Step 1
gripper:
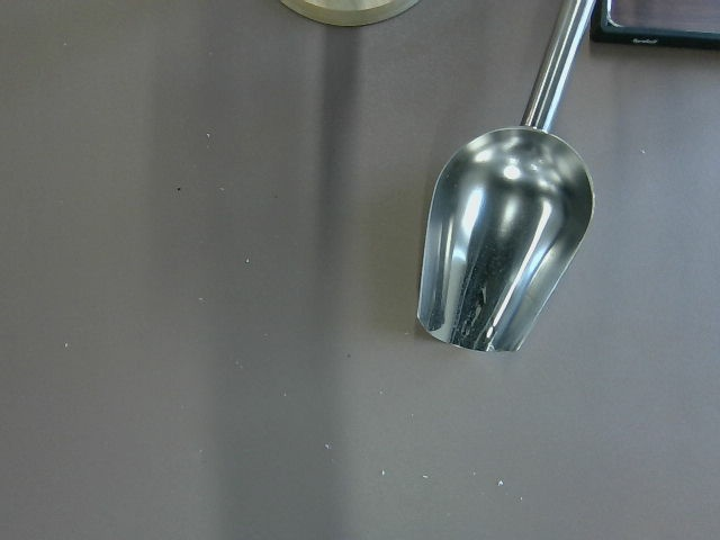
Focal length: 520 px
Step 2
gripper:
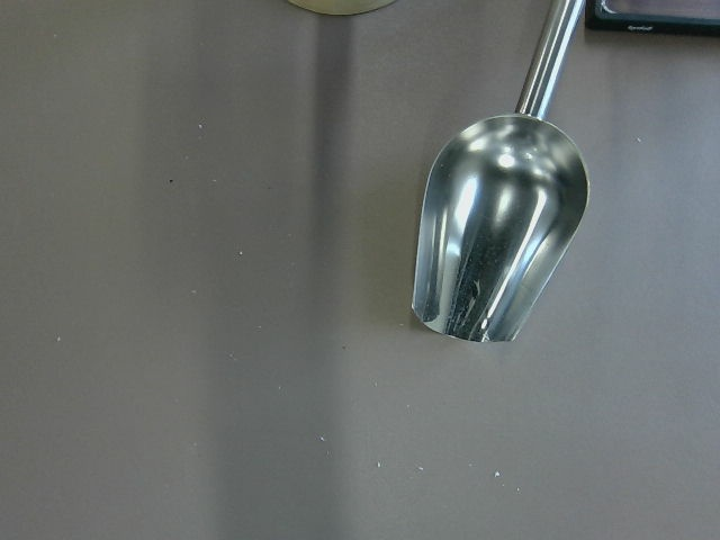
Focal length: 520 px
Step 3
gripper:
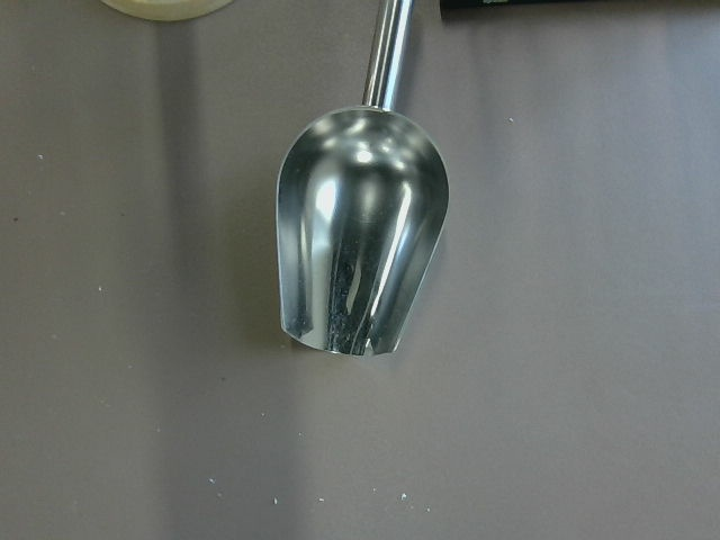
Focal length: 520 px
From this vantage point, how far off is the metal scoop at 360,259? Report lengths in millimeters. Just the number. 304
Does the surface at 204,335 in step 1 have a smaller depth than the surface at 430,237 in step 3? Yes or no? no
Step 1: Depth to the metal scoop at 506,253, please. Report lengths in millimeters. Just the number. 333
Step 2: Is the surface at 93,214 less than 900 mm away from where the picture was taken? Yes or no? yes
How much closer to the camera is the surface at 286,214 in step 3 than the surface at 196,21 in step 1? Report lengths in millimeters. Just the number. 73
